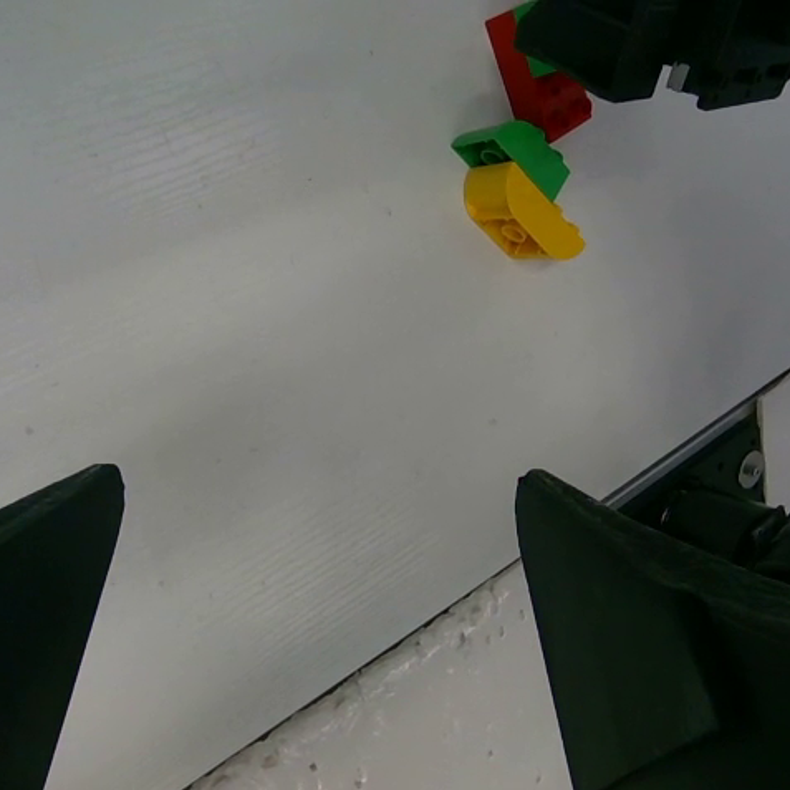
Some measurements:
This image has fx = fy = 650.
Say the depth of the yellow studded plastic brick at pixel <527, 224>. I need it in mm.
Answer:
304 mm
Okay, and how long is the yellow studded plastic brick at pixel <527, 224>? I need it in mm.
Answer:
62 mm
